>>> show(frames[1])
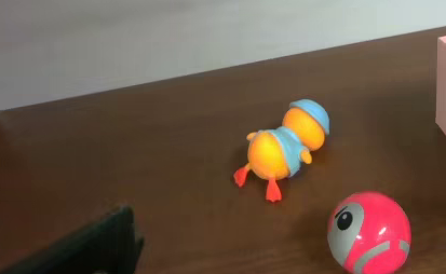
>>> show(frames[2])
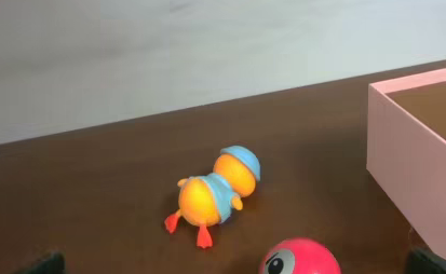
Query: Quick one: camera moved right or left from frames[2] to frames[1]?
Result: left
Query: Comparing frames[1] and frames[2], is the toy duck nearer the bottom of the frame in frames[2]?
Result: yes
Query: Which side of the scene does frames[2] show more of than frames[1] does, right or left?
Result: right
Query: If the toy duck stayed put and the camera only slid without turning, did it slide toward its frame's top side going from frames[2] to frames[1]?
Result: no
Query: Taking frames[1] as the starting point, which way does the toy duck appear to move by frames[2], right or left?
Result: left
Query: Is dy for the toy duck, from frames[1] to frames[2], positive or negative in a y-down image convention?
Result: positive
